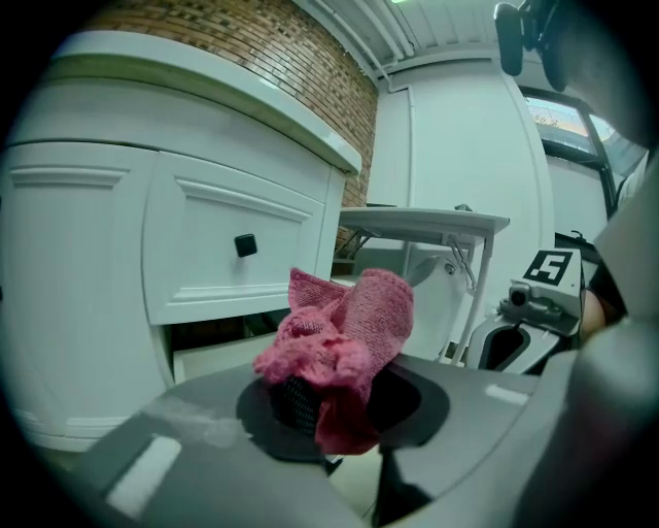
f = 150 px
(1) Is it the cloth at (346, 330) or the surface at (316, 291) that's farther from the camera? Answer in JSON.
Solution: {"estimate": "surface at (316, 291)"}
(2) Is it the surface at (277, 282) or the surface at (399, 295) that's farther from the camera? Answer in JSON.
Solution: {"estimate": "surface at (277, 282)"}
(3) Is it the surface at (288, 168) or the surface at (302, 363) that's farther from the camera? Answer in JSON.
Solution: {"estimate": "surface at (288, 168)"}
